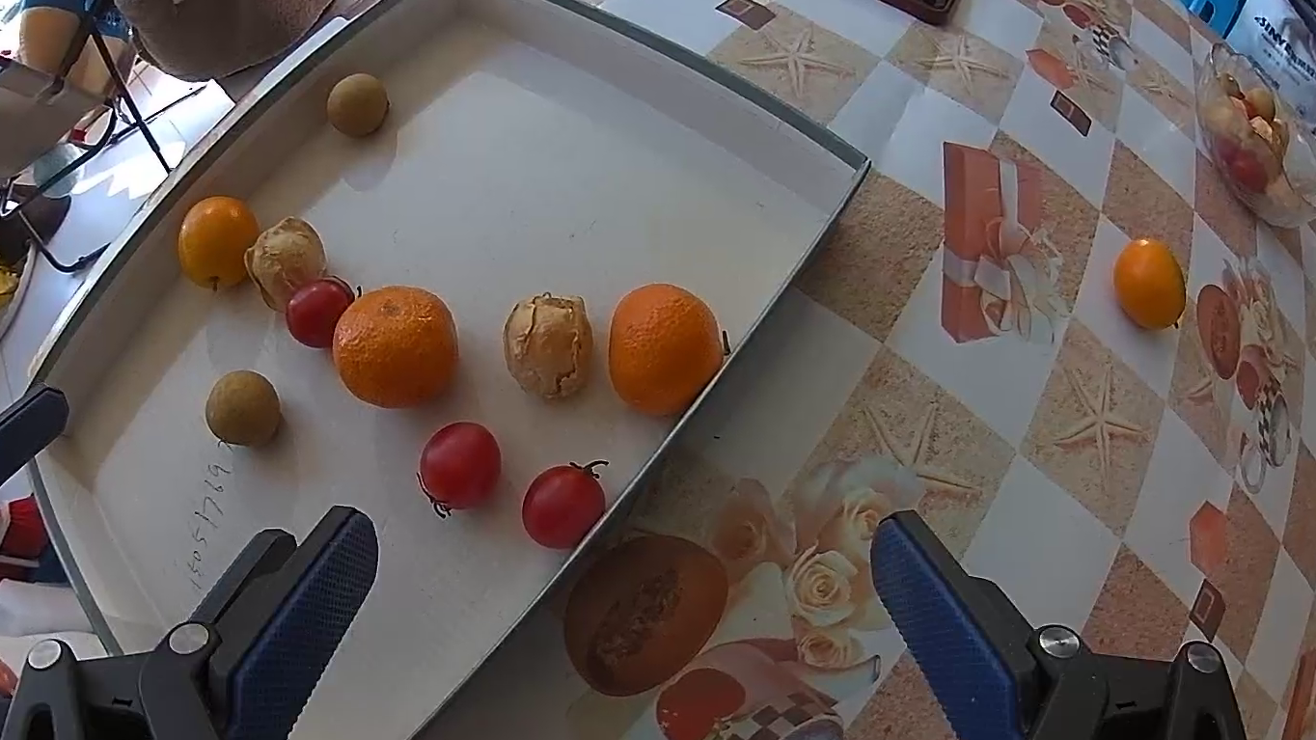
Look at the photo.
distance from camera to the large orange near [397, 341], in meters? Use a full sentence.
Measured from the camera, the large orange near [397, 341] is 0.156 m away.
How wide does the hand have to open to take the wrinkled tan fruit near [546, 337], in meters? Use a full sentence.
The true width of the wrinkled tan fruit near [546, 337] is 0.026 m.
Depth-wise, which is further back, the wrinkled tan fruit near [546, 337] or the shallow white tray? Use a full sentence.
In terms of distance to the camera, between the wrinkled tan fruit near [546, 337] and the shallow white tray the larger belongs to the shallow white tray.
